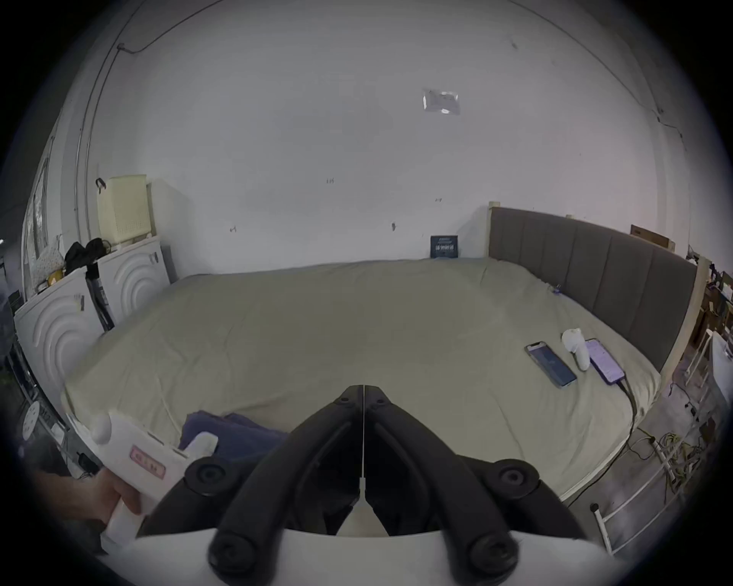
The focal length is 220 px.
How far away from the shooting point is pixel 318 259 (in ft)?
4.082

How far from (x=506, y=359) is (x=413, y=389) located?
0.230 m

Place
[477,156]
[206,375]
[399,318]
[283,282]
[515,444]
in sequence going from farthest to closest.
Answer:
[477,156] → [283,282] → [399,318] → [206,375] → [515,444]

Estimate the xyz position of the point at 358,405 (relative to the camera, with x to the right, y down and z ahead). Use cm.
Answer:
(-0.4, 4.8, 8.4)

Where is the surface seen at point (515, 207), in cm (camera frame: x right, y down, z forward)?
(99.0, -57.1, 114.5)

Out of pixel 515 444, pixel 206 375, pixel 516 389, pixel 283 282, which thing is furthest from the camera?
pixel 283 282

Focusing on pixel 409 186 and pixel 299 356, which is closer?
pixel 299 356

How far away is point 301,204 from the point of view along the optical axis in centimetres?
111.7

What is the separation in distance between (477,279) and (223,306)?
1.009 metres

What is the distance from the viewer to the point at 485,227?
3.938 feet

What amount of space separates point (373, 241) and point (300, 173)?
0.574 metres

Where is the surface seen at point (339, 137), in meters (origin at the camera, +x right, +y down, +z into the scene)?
(-0.149, -0.847, 0.981)

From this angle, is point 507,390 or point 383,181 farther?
point 383,181

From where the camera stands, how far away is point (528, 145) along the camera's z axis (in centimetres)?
96.8

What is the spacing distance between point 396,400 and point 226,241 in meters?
1.352

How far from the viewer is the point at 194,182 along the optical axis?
0.993 meters

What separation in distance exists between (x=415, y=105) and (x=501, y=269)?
1.017 metres

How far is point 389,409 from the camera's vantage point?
0.263 feet

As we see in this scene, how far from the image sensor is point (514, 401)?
0.303 metres

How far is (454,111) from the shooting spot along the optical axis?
91.6cm

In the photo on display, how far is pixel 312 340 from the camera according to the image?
0.512 meters

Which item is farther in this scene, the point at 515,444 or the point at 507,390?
the point at 507,390

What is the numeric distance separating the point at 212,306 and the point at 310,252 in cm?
65.2
